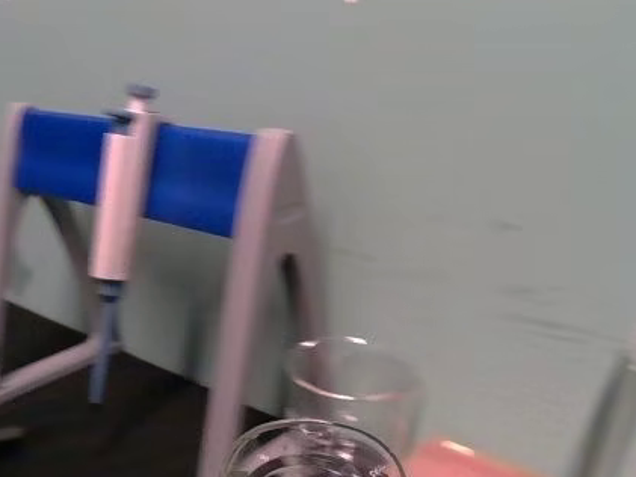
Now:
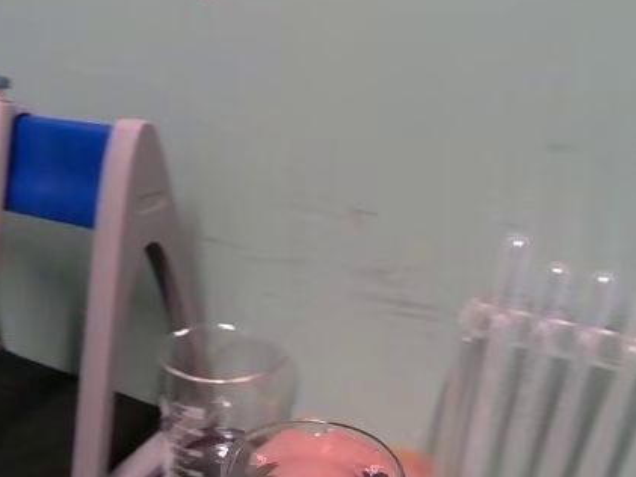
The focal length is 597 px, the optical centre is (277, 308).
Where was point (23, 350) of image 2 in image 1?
[142, 353]
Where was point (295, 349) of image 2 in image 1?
[425, 367]
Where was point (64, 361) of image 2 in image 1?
[182, 366]
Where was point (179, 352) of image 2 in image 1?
[302, 363]
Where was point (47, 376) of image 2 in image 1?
[165, 380]
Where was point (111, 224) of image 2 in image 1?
[249, 233]
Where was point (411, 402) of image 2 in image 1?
[554, 431]
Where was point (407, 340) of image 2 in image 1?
[553, 364]
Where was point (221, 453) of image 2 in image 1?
hidden
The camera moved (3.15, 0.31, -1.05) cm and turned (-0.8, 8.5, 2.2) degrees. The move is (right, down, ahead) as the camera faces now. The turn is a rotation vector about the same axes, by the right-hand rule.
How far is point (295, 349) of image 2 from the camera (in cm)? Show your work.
Same point in image 1: (425, 367)
Lens distortion: small
Without the rotation = (425, 367) rotated by (0.8, -8.5, -2.2) degrees = (335, 353)
Shift in x = 335 − 295 = 40 px
Pixels from centre = 335 − 277 = 58 px
Depth = (focal length × move right − pixels from centre × move ahead) ÷ shift = (597 × 3.15 − 58 × (-1.05)) ÷ 40 = (1880.55 − (-60.9)) ÷ 40 = 1941.45 ÷ 40 = 48.5 cm
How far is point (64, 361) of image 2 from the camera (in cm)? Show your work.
Same point in image 1: (182, 366)
Lens distortion: small
Without the rotation = (182, 366) rotated by (0.8, -8.5, -2.2) degrees = (91, 365)
Shift in x = 91 − 64 = 27 px
Pixels from centre = 91 − 277 = -186 px
Depth = (focal length × move right − pixels from centre × move ahead) ÷ shift = (597 × 3.15 − (-186) × (-1.05)) ÷ 27 = (1880.55 − 195.3) ÷ 27 = 1685.25 ÷ 27 = 62.4 cm
